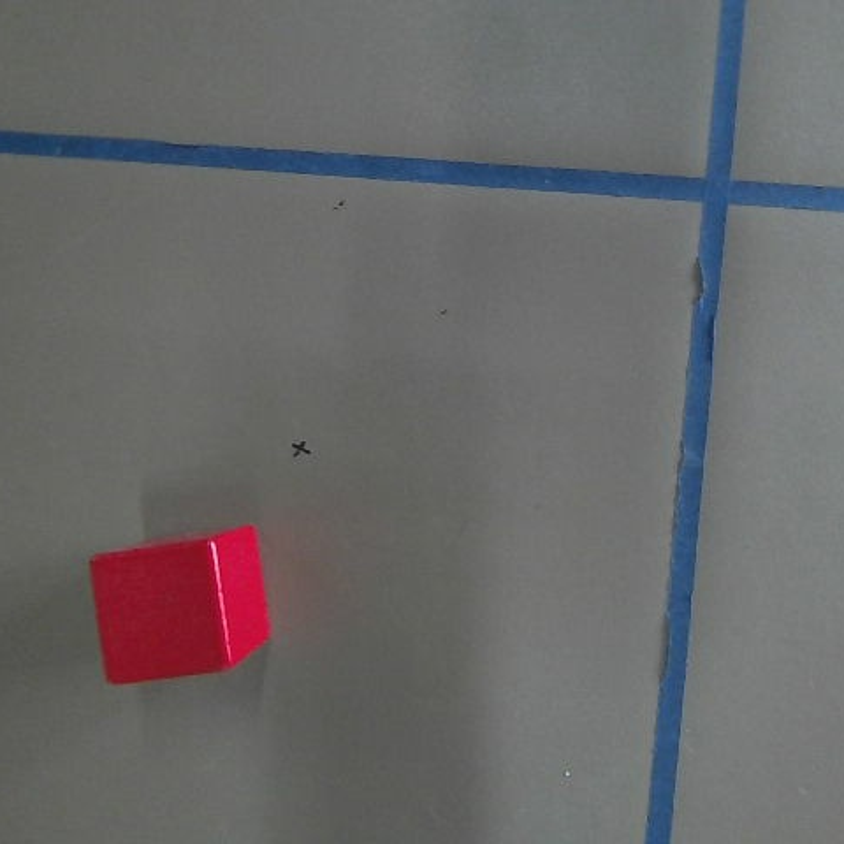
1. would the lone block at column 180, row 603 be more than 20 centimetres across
No
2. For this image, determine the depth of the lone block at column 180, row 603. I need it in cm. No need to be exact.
30 centimetres
